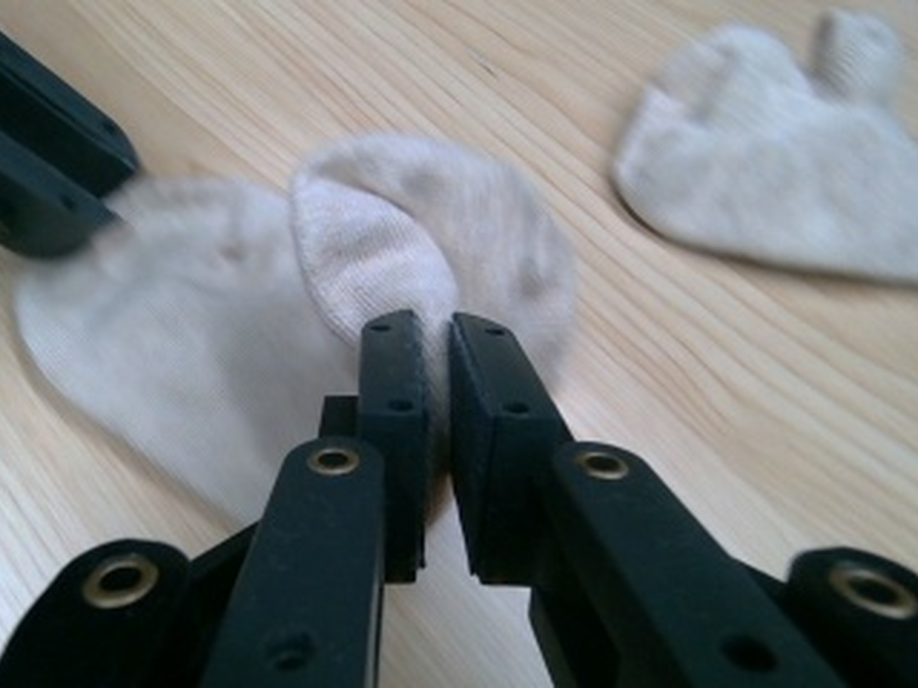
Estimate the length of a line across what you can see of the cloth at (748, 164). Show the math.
Physical size: about 9.0 cm
Edges: (614, 183), (909, 143)
Apparent size = sqrt((909 - 614)^2 + (183 - 143)^2) = 298 px
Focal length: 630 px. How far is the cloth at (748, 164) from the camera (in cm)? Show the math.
Distance = focal length * physical size / apparent size = 630 * 9.0 / 298 = 19.0 cm
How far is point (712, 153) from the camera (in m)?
0.179
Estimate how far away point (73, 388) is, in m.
0.120
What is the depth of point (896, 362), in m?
0.168
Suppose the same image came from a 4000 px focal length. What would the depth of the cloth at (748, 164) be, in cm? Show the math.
Distance = focal length * physical size / apparent size = 4000 * 9.0 / 298 = 120.8 cm
